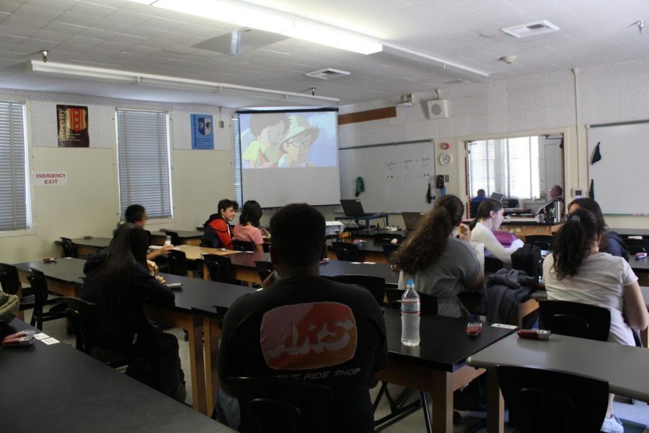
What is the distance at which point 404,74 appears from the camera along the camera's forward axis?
7.63 meters

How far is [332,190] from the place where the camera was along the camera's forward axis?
10.2 meters

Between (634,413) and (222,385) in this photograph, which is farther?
(634,413)

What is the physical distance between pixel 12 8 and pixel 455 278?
4.11 meters

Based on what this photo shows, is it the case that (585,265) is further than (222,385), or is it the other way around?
(585,265)

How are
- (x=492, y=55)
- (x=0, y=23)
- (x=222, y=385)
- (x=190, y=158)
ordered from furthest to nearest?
1. (x=190, y=158)
2. (x=492, y=55)
3. (x=0, y=23)
4. (x=222, y=385)

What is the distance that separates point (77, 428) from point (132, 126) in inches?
307

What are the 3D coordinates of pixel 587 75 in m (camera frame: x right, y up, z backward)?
(3.71, 1.99, -7.46)

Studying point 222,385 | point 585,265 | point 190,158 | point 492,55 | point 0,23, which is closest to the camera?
point 222,385

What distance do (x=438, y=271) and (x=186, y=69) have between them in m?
4.94

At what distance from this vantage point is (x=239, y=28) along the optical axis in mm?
5156

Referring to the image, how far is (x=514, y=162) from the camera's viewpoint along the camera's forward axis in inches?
440

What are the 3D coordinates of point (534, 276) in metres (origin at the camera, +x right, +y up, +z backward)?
(1.45, -0.42, -3.66)

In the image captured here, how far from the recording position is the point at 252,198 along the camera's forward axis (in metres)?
9.80

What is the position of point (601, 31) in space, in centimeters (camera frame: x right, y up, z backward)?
(301, 201, -575)

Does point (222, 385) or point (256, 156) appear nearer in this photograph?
point (222, 385)

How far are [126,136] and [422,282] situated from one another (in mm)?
6875

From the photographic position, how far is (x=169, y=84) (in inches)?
277

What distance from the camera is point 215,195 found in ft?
31.6

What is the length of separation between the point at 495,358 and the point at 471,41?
488 centimetres

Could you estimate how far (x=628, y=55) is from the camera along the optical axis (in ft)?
22.5

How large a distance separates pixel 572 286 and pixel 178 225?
24.4 feet

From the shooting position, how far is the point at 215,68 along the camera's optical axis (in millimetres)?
6746
